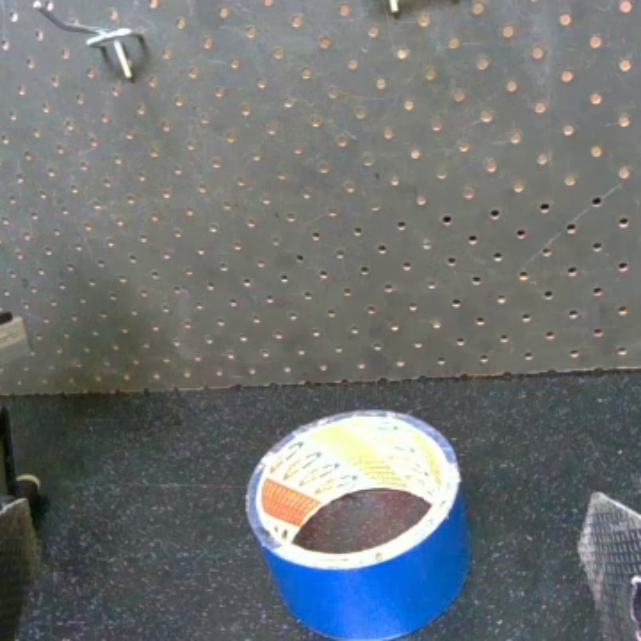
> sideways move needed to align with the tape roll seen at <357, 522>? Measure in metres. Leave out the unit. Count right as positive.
0.020
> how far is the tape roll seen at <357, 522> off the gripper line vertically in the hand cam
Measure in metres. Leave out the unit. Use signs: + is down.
0.150
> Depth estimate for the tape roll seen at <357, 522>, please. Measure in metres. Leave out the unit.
0.290
